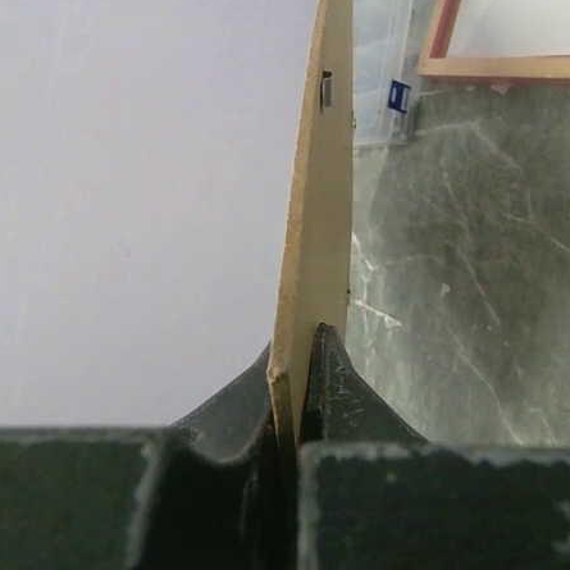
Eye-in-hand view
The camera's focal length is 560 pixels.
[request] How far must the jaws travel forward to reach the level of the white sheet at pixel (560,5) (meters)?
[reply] 0.340 m
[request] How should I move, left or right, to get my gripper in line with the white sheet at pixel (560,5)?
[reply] Right
